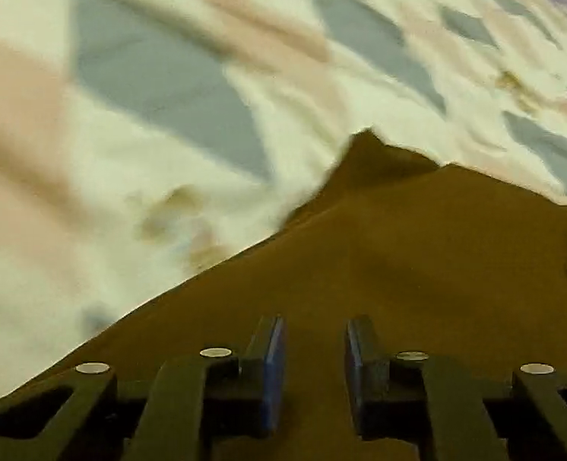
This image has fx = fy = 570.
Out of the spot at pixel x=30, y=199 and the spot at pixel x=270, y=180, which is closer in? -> spot at pixel x=30, y=199
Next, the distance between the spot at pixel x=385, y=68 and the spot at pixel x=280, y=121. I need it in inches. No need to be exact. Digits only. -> 7
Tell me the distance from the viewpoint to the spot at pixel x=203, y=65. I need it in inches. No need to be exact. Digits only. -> 15
